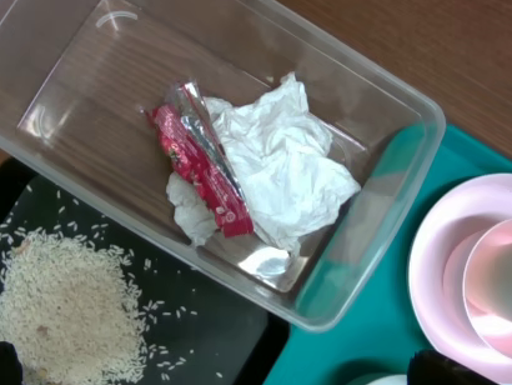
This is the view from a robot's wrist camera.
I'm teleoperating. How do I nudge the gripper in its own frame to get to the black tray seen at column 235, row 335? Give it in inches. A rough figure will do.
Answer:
right: 1 in; down: 7 in; forward: 8 in
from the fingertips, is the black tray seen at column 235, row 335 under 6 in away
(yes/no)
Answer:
no
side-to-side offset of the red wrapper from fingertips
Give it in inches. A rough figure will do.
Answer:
left: 1 in
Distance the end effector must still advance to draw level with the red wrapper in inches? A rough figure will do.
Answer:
about 10 in
